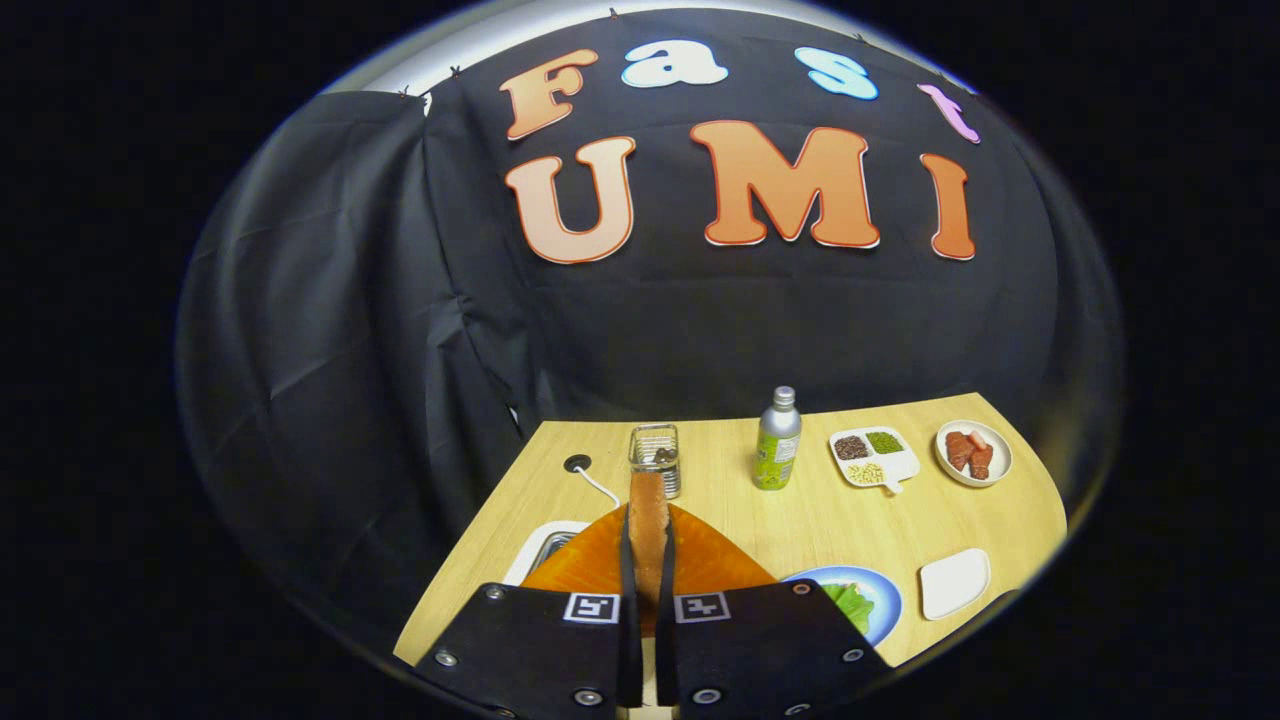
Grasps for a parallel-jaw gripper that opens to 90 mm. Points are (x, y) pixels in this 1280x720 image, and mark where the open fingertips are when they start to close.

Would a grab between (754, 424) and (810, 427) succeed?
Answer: No

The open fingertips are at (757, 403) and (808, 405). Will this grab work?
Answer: Yes

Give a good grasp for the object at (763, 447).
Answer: [[762, 405], [804, 408]]

